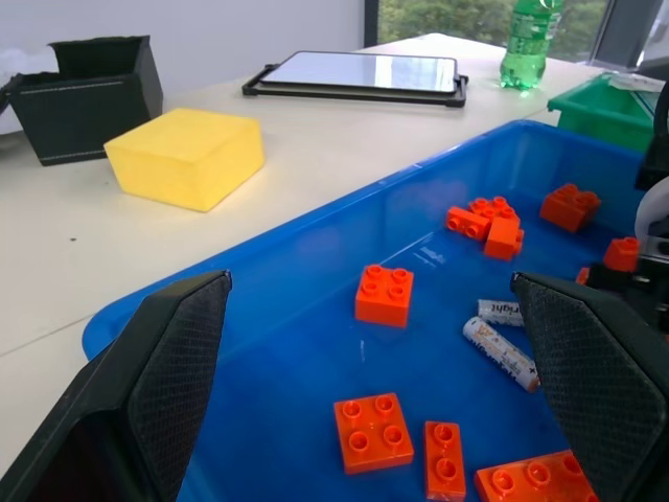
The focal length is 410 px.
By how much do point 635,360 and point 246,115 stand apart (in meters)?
0.53

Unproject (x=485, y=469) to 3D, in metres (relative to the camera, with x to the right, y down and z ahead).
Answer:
(0.067, 0.095, 0.180)

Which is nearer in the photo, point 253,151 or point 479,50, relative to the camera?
point 253,151

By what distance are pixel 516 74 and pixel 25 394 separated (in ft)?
2.16

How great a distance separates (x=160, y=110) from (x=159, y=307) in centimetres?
52.3

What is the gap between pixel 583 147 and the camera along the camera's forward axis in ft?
1.03

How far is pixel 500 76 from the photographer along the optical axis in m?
0.65

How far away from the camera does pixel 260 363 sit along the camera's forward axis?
22.7cm

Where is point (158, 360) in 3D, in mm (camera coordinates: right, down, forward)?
(-28, 17, 65)

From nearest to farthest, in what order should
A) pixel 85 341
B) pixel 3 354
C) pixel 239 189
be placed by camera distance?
pixel 85 341
pixel 3 354
pixel 239 189

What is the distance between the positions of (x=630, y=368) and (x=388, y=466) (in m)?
0.14

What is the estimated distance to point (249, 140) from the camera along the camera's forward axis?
1.268 feet

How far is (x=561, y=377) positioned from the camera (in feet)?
0.26

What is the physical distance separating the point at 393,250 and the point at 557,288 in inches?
8.07

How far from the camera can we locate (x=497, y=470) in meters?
0.17

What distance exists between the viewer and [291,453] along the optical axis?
0.19 m

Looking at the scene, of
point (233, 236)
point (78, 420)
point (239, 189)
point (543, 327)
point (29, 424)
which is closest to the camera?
point (78, 420)

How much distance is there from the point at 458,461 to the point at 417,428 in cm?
2.7

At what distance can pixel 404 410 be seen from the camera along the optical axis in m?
0.20

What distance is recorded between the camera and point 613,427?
0.07m

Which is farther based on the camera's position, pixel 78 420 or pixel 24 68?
pixel 24 68

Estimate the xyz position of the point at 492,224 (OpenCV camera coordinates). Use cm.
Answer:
(11.4, -2.2, 29.5)

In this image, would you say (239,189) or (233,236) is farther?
(239,189)
